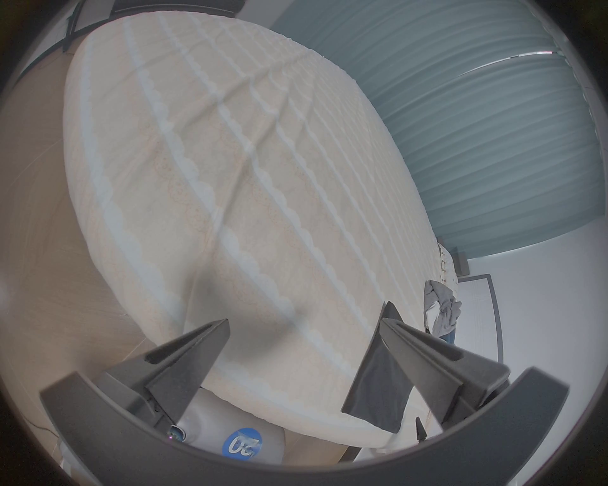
Input: Estimate the true distance between the point at (x=351, y=308) and the point at (x=397, y=294). In cm, please. Tell me briefly.
Output: Around 19.9 cm, point to point.
Input: Compare the depth of the point at (x=428, y=196) and the point at (x=275, y=390). Which is farther? Tell me briefly.
Output: That would be the point at (x=428, y=196).
Input: How far off is the point at (x=351, y=308) from whoever took this picture, in cm? Tell me briefly.
Output: The point at (x=351, y=308) sits about 22.5 cm away.
Input: Which is the far one, the point at (x=282, y=260) or the point at (x=397, y=294)? Tell me briefly.
Output: It would be the point at (x=397, y=294).
Input: The point at (x=268, y=363): less than 7 cm from camera?
Output: no
Input: Quick one: depth of the point at (x=223, y=339), in cm? Tell me briefly.
Output: Its depth is about 8.2 cm.
Input: How far would I have to move to get from the point at (x=268, y=363) to the point at (x=282, y=260) in a straight line, in cm? Tell me briefly.
Output: approx 10.2 cm
